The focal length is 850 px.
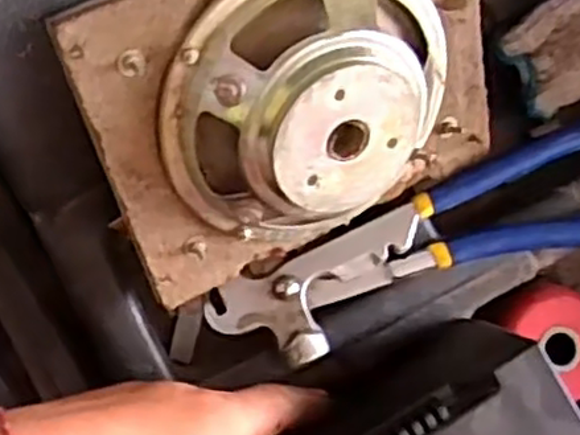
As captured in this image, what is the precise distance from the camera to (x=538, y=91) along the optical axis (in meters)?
0.422

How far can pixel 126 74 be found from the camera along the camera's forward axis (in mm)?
300

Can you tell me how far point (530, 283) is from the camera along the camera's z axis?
44.9 cm

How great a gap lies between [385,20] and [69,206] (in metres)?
0.153

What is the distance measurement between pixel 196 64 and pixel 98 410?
12.6 centimetres

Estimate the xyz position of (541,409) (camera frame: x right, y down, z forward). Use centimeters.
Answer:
(9.9, 7.5, 35.1)

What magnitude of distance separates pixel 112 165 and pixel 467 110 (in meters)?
0.163

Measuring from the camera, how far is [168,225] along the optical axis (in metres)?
0.344

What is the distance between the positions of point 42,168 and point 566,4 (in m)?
0.244

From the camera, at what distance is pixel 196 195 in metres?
0.334

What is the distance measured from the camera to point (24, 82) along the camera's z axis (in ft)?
0.984

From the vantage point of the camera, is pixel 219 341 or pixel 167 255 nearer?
pixel 167 255

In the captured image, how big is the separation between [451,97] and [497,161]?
1.63 inches

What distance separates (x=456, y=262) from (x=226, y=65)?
6.10 inches

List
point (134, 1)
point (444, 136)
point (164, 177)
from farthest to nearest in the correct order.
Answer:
point (444, 136)
point (164, 177)
point (134, 1)

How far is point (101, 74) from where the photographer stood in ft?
0.976

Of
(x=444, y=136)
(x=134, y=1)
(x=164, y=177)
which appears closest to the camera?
(x=134, y=1)

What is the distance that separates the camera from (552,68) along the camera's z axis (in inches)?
16.30

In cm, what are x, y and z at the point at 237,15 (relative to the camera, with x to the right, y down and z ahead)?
(-1.9, -7.2, 30.0)

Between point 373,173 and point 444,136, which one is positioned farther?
point 444,136

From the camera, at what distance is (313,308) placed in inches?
15.14

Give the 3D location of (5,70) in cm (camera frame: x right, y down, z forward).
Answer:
(-10.0, -5.2, 29.4)

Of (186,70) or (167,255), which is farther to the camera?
(167,255)
